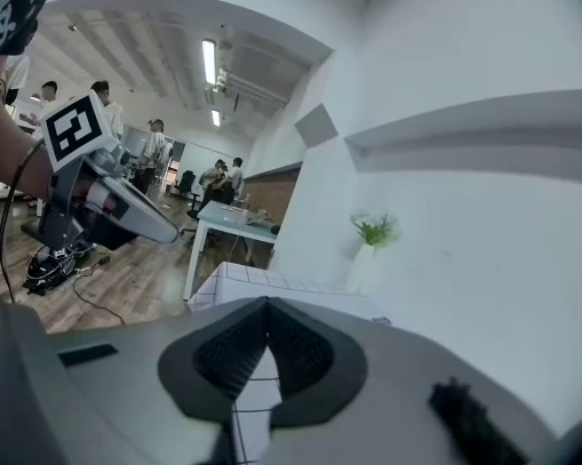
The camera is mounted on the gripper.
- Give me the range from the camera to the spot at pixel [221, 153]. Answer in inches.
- 177.1 inches
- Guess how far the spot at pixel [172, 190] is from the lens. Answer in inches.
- 172.4 inches
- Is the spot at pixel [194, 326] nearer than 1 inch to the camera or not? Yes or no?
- no
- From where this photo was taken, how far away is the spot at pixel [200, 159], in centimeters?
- 437.8 centimeters
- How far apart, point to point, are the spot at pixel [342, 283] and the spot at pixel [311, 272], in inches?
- 9.9 inches
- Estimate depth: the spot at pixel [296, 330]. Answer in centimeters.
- 8.6 centimeters
